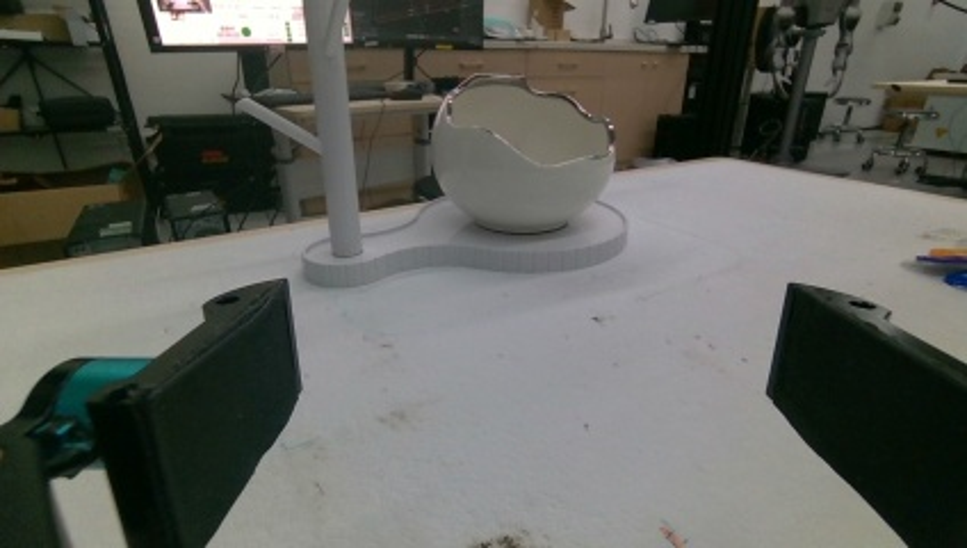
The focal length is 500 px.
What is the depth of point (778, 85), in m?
3.434
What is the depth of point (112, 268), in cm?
33.9
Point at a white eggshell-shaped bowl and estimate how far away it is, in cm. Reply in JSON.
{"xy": [498, 179], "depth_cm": 32.4}
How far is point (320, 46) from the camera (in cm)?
27.4
